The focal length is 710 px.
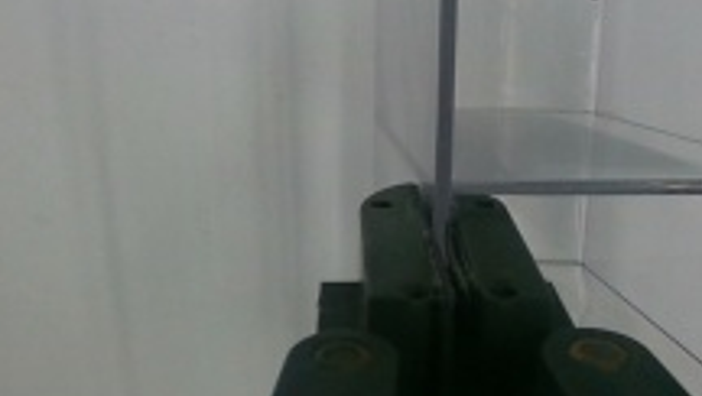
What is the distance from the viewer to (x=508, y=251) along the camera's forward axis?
91 millimetres

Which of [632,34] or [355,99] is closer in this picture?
[355,99]

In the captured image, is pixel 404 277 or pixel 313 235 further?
pixel 313 235

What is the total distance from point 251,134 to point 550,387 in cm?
15.7

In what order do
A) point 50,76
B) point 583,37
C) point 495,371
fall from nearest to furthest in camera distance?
point 495,371 → point 50,76 → point 583,37

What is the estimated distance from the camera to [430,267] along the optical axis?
0.088 meters

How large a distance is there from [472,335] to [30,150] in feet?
0.521

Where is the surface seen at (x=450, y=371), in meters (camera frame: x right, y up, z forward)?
(0.012, -0.021, 0.084)

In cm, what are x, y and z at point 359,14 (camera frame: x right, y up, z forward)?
(0.3, 5.6, 21.6)

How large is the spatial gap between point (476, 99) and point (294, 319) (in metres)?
0.093

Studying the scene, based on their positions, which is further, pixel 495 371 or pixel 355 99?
pixel 355 99

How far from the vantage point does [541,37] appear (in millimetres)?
234

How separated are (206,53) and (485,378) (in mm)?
153

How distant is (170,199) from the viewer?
210mm

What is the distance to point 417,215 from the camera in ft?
0.355

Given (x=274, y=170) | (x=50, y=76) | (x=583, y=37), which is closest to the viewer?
(x=50, y=76)

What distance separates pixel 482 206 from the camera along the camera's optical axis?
0.376 ft

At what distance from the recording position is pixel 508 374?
78mm

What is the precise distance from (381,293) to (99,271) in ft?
0.485

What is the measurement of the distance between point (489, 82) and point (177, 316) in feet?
0.406

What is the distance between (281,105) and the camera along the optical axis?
0.214 meters

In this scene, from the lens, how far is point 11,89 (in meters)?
0.193

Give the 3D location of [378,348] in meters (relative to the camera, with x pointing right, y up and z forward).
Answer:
(0.003, -0.016, 0.074)
